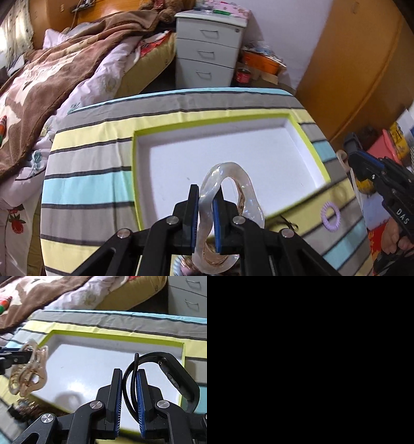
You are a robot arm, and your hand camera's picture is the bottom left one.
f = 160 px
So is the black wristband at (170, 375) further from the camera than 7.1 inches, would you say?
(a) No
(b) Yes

a

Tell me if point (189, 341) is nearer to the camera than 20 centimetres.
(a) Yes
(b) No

b

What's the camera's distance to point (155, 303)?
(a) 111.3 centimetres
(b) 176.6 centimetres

a

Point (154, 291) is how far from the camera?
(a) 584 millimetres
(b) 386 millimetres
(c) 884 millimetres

c

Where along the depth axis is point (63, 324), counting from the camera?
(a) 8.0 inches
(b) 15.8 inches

b

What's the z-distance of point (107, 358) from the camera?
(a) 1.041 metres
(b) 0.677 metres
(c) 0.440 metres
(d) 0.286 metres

d

